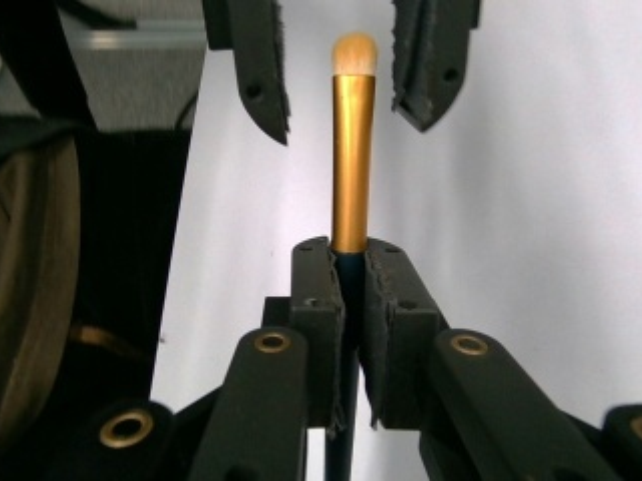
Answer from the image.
Operator: how far away is point x=332, y=37 from the camera in this shot
Robot: 24.1 cm
Operator: Based on this photo, what's the distance between the small makeup brush at pixel x=354, y=151 and point x=332, y=37?
Robot: 18.9 cm
Operator: What is the depth value of point x=604, y=29?
Robot: 24.3 cm
Operator: Depth of point x=275, y=69 from the viewer?
Robot: 8.1 cm
Operator: Is the small makeup brush at pixel x=354, y=151 more in the foreground than point x=13, y=199? (yes/no)
Robot: Yes
